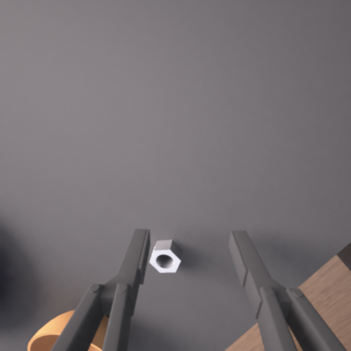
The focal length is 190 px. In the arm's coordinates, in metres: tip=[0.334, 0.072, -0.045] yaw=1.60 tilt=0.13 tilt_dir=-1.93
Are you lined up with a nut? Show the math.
Nut: pixel (165, 261)
Where the gripper would land: (191, 223)
Offset right in the image ≈ -0.023 m
Offset up in the image ≈ -0.042 m
Image right, in the arm's axes = (cos(yaw), sin(yaw)) = (cos(1.60), sin(1.60)) = (-0.029, 1.000)
Image up, in the arm's axes = (-sin(yaw), cos(yaw)) = (-1.000, -0.029)
Move = offset right * image right + offset up * image up = -0.023 * (-0.029, 1.000) + (-0.042) * (-1.000, -0.029) = (0.043, -0.022) m
Goal = tip + move = (0.334, 0.072) + (0.043, -0.022) = (0.377, 0.050) m
Distance to move = sqrt(0.043^2 + (-0.022)^2) = 0.048 m
Lined up (within 0.02 m)? 0.048 >= 0.02, so no
